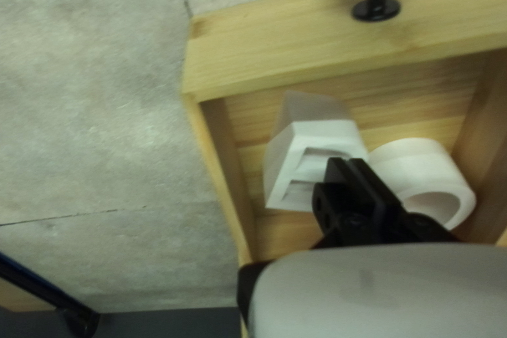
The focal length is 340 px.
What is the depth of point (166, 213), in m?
0.325
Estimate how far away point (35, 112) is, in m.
0.228
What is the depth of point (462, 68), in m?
0.181
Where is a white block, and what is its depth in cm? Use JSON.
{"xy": [310, 144], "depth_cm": 17.5}
